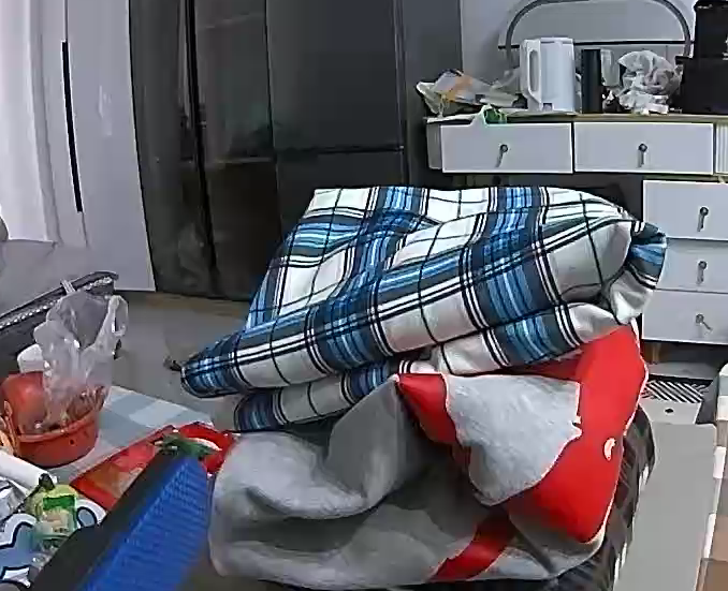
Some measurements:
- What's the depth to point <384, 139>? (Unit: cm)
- roughly 179.3 centimetres
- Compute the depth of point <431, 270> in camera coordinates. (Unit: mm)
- roughly 266 millimetres
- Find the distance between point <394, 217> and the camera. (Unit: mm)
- roughly 341 millimetres
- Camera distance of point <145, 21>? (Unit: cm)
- roughly 217.8 centimetres
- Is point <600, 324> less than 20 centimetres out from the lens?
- no
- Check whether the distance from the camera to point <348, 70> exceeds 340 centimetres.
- no
